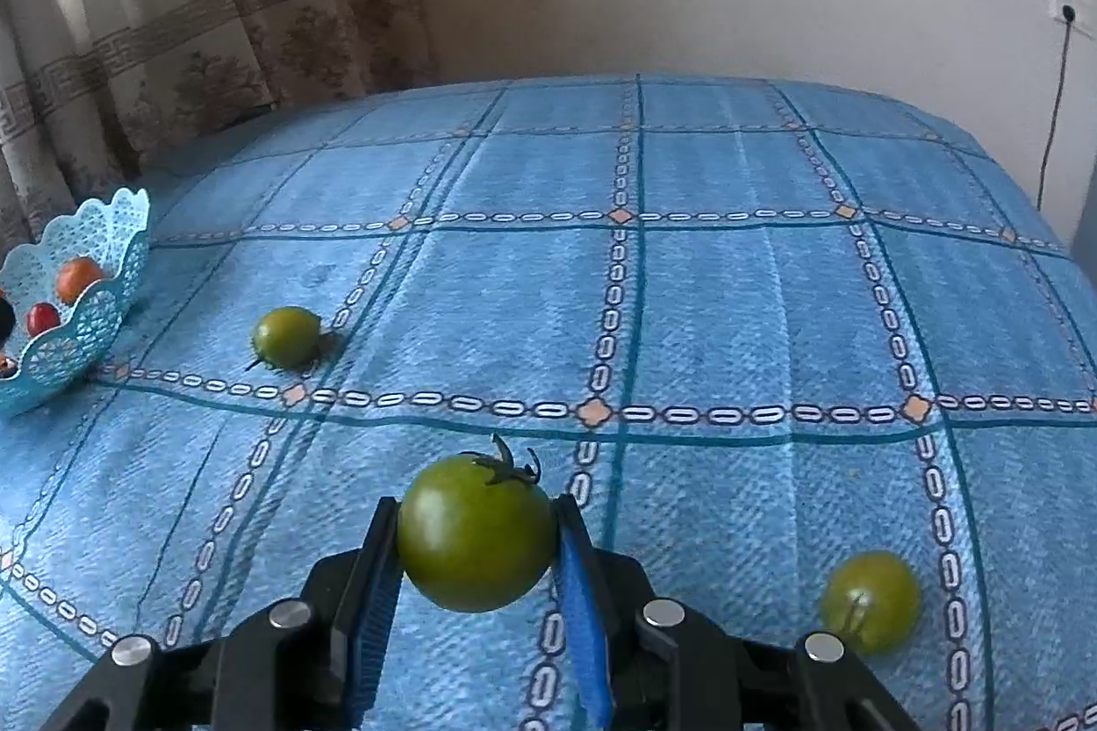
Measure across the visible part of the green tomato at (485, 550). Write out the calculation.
Real size ~ 3.2 cm
Endpoints: (445, 458), (509, 602)
Size in the image = sqrt((509 - 445)**2 + (602 - 458)**2) = 158 px
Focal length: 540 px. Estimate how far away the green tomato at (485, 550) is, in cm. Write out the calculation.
Distance = focal length * real size / size in the image = 540 * 3.2 / 158 = 10.9 cm
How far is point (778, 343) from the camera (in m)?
0.190
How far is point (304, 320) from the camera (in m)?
0.233
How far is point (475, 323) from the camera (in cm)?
23.6
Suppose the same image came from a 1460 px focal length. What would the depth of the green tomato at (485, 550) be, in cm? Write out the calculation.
Distance = focal length * real size / size in the image = 1460 * 3.2 / 158 = 29.6 cm
